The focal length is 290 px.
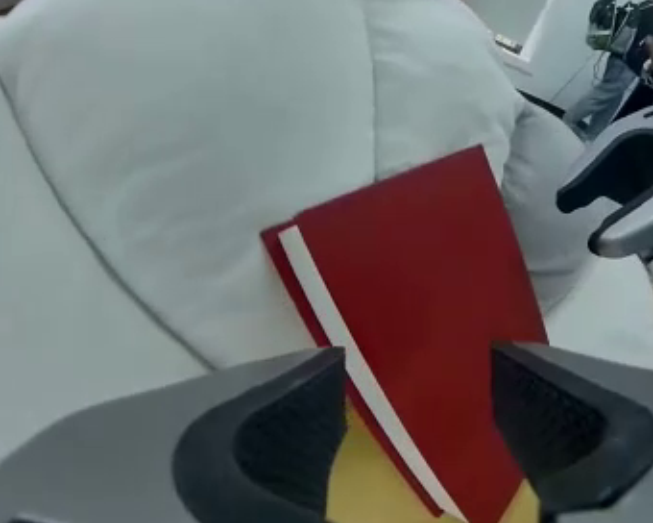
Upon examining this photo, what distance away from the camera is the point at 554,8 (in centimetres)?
135.5

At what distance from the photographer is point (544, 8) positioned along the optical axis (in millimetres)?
1415

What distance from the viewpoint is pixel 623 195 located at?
0.141 m

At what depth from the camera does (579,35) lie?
55.60 inches

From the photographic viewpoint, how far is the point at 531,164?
0.861ft

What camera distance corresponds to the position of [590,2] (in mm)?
1155

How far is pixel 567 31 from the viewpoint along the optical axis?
1.440 m

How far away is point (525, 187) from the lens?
0.877ft

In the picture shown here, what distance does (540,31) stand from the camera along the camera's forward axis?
155.3 centimetres
